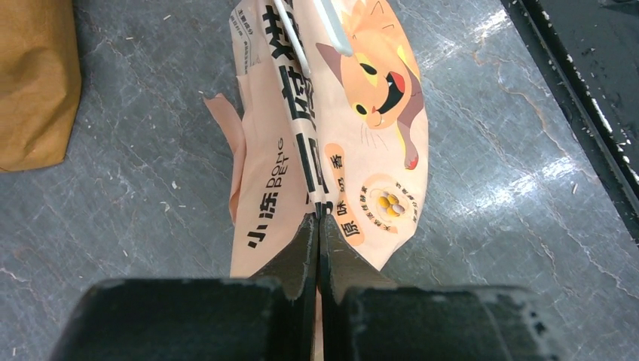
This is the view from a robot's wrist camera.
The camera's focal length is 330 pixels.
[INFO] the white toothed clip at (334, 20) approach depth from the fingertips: 9.9 cm.
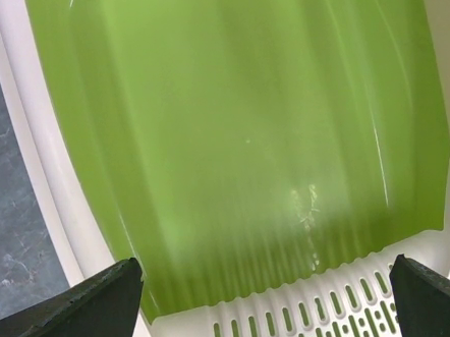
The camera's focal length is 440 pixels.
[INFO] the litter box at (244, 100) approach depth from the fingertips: 22.2 cm.
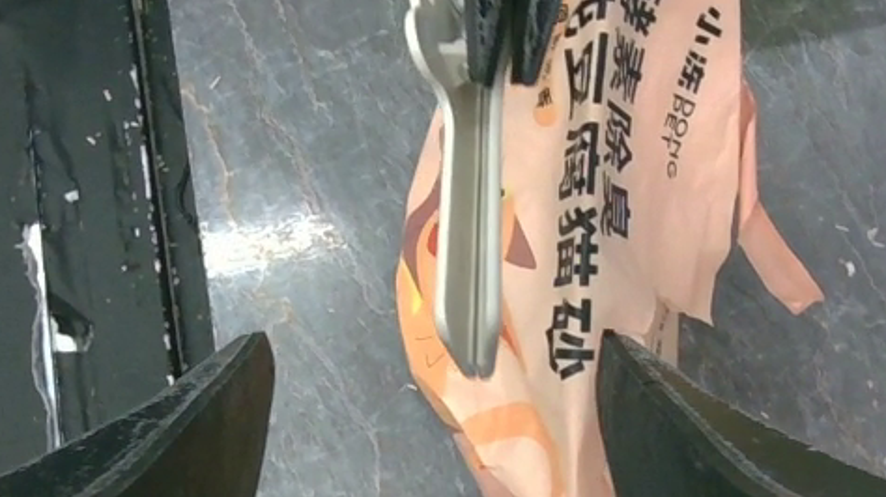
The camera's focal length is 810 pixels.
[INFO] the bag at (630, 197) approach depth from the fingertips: 12.5 cm.
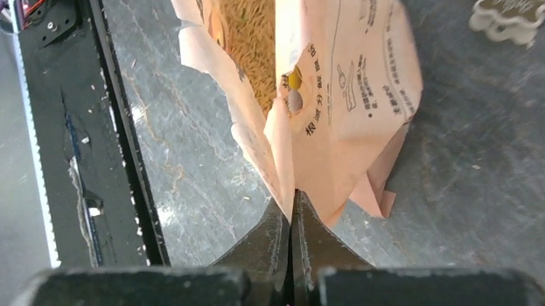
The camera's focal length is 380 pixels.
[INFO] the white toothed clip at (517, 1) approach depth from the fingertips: 17.1 cm.
